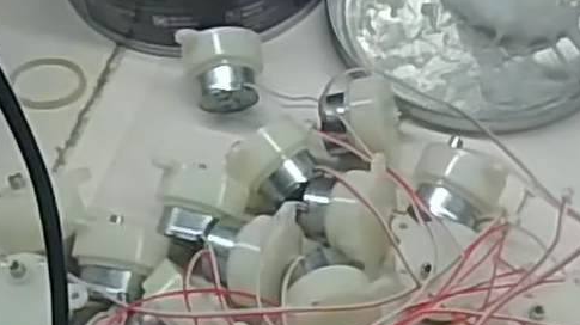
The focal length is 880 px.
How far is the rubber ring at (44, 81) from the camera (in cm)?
36.6
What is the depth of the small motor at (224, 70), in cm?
35.1
